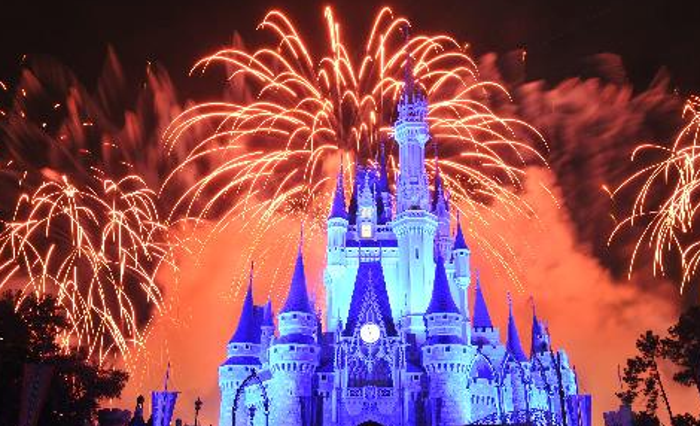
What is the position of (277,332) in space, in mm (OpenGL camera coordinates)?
(-7088, -11827, -67201)

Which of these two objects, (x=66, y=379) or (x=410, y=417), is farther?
(x=410, y=417)

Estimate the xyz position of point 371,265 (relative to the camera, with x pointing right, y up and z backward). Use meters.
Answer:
(2.10, -5.11, -65.55)

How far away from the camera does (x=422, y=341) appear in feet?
206

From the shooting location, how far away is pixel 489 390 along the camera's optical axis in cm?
6391

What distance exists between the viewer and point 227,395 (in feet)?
211

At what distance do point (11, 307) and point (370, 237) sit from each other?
129 ft

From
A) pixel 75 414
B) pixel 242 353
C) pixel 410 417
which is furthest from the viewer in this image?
pixel 242 353

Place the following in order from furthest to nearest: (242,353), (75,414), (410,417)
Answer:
(242,353), (410,417), (75,414)

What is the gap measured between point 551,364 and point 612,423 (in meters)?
39.8

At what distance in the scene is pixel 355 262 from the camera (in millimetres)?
71303

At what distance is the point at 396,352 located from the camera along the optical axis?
5893 cm

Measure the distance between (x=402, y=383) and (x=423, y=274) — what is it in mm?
13365

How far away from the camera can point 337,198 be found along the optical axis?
2940 inches

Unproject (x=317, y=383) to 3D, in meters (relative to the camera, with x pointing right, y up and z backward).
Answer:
(-2.74, -14.71, -58.56)

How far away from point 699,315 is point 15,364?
157 ft

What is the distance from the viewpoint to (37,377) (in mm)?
23183

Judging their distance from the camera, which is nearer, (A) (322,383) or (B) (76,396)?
(B) (76,396)

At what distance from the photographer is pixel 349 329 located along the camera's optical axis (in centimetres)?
5997

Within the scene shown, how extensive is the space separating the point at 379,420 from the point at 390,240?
70.1 ft

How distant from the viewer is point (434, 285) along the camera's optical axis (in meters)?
62.6

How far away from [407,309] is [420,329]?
2.70 metres

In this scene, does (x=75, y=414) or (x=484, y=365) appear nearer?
(x=75, y=414)
